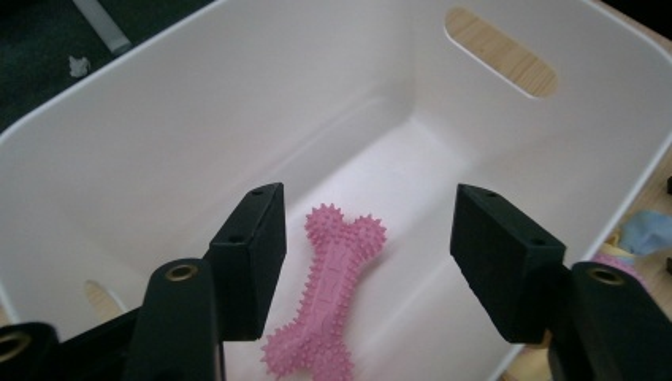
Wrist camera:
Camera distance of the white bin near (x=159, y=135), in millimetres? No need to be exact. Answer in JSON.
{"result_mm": 190}
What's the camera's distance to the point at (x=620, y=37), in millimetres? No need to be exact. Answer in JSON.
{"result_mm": 161}
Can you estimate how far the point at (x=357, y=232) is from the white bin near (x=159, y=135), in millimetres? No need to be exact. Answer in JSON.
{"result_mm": 136}
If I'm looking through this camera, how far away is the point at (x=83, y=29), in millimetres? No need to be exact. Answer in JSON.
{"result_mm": 1209}
